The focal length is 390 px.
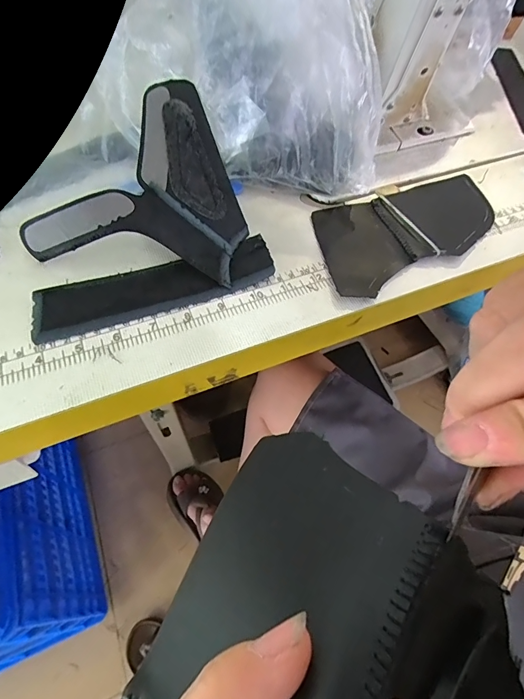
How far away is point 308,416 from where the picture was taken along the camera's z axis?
46.7cm

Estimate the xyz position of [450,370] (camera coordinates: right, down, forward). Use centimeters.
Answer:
(51.6, 5.7, 105.3)

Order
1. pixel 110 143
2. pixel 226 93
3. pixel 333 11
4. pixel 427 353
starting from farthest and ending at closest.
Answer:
pixel 427 353, pixel 110 143, pixel 226 93, pixel 333 11

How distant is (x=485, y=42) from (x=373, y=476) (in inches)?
16.53

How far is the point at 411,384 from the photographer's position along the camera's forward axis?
1.070m

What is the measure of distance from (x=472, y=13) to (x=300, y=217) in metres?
0.237

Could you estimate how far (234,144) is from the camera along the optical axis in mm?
304

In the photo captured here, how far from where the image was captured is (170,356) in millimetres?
263

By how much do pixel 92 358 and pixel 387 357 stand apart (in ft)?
3.152

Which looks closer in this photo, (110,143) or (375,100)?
(375,100)

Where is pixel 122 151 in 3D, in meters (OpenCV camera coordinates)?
(-0.128, -0.181, 0.353)

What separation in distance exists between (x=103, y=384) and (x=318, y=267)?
183 millimetres

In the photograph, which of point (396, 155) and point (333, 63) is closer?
point (333, 63)

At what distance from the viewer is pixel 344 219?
338 mm

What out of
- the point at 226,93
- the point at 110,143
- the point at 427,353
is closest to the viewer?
the point at 226,93

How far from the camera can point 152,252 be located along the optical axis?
0.307 metres

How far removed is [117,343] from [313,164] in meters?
0.206

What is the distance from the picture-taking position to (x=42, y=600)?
575mm

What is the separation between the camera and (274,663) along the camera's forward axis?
82mm

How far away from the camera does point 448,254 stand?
31.6 cm

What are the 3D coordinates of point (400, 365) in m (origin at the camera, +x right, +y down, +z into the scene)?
(0.381, 0.043, 1.061)

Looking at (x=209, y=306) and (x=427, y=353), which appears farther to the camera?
(x=427, y=353)

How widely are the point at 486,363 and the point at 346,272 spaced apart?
20.5 cm
